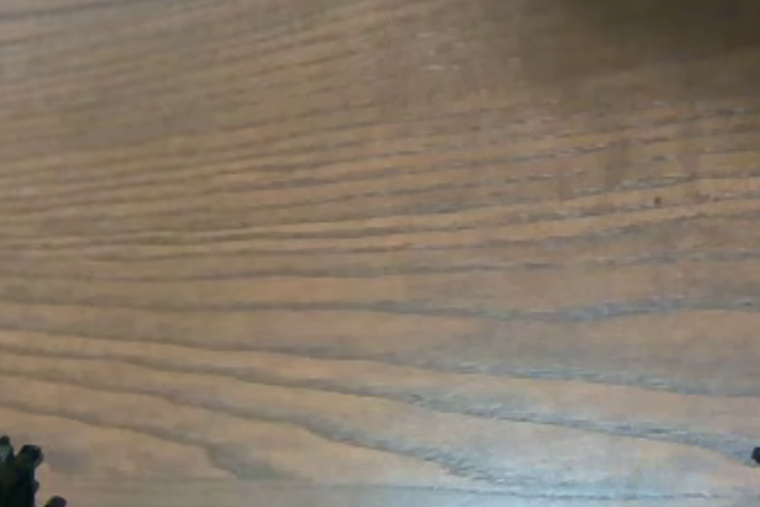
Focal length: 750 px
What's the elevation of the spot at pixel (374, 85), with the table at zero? It's 0.000 m up.
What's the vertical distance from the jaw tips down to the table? The drop is 0.152 m.
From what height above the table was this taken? It's 0.243 m up.
